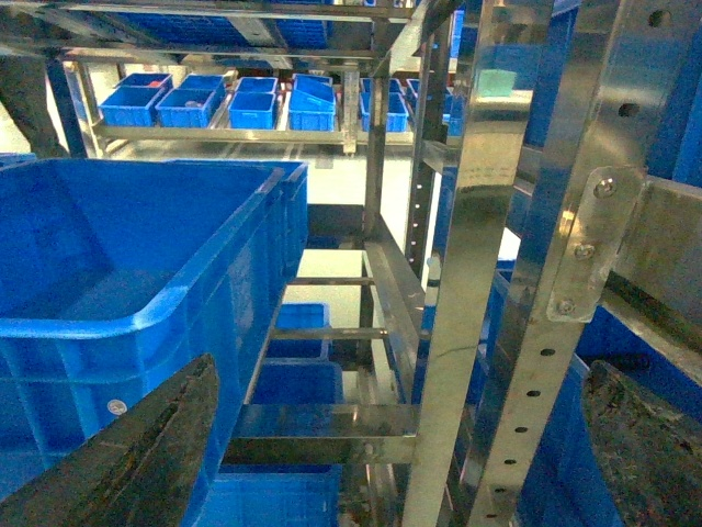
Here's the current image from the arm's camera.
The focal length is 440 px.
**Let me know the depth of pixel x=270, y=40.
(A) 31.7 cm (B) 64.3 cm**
B

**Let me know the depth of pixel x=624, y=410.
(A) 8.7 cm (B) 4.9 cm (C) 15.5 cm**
A

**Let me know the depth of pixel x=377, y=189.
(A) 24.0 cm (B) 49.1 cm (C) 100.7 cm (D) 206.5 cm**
C

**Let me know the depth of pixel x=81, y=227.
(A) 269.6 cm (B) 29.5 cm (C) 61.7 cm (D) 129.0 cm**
C

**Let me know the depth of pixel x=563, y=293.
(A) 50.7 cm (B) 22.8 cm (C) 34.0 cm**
C

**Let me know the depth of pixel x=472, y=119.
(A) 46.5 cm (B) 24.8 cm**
B

